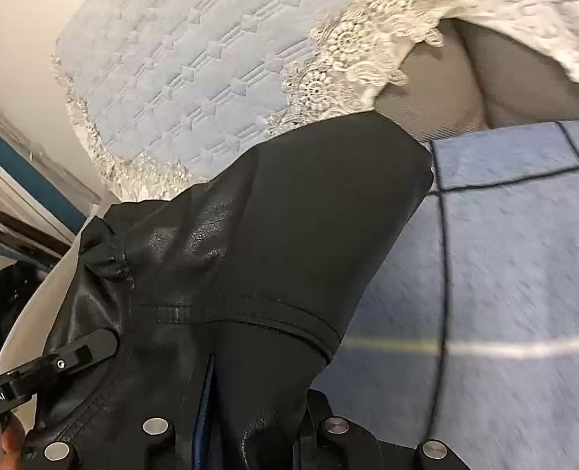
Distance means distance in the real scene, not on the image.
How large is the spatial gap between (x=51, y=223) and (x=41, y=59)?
2.460ft

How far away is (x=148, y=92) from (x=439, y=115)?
1.392 ft

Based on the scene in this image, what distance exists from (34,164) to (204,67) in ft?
4.194

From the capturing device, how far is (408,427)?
0.561ft

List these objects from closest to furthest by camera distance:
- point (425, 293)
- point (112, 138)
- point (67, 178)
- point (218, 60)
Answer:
point (425, 293) → point (218, 60) → point (112, 138) → point (67, 178)

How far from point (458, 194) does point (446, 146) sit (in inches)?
3.06

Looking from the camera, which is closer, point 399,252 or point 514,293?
point 514,293

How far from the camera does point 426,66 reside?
0.994ft

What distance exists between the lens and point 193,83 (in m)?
0.413

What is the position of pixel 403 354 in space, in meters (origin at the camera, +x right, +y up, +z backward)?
(0.084, -0.081, -0.211)

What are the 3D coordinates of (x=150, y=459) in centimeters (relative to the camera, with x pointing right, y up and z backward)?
(-3.0, -5.0, -5.5)

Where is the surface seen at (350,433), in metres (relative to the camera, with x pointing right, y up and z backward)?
(0.016, -0.047, -0.067)

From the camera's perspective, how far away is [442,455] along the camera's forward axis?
0.058 m

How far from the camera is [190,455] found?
0.060m

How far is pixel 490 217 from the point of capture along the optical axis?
250 mm

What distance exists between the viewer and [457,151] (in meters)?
0.316

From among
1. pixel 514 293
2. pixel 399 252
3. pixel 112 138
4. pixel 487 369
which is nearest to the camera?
pixel 487 369

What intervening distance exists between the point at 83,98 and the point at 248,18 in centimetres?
42.9

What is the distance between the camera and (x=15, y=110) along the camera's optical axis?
37.97 inches

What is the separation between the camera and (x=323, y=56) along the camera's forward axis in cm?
32.1

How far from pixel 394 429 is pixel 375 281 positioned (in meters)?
0.127

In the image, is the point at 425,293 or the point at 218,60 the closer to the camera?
the point at 425,293

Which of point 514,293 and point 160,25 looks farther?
point 160,25
